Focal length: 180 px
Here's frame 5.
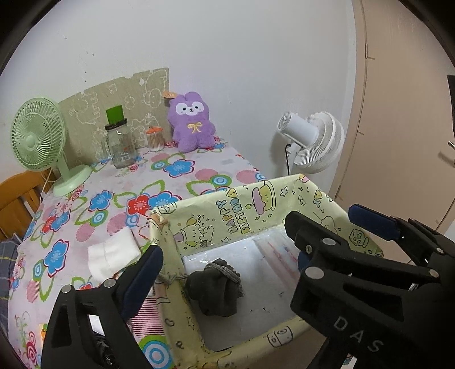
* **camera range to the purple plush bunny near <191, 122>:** 482 millimetres
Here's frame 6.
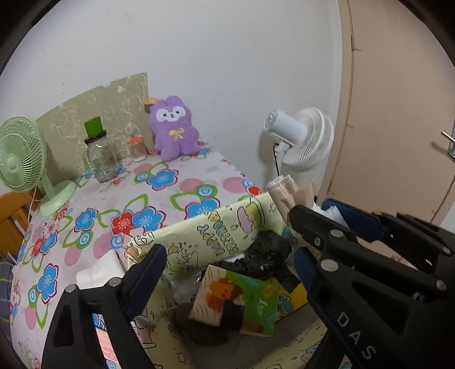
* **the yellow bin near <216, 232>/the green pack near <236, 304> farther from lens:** the yellow bin
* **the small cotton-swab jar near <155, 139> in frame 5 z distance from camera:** 508 millimetres
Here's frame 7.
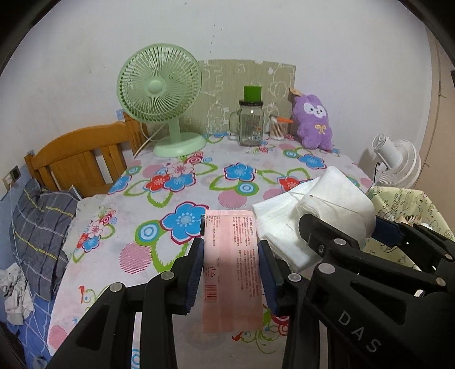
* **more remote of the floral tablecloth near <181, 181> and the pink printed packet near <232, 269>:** the floral tablecloth
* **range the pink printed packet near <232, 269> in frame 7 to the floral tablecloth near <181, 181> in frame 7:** 299 millimetres
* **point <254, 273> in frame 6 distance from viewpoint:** 165 millimetres
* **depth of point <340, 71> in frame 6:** 696 millimetres
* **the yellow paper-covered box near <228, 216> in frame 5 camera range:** 201 millimetres
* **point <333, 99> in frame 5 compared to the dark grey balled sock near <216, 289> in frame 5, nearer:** the dark grey balled sock near <216, 289> in frame 5
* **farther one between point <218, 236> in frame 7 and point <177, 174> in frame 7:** point <177, 174> in frame 7
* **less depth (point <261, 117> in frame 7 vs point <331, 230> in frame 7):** point <331, 230> in frame 7
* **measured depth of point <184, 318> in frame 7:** 163 millimetres
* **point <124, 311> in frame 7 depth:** 54 millimetres
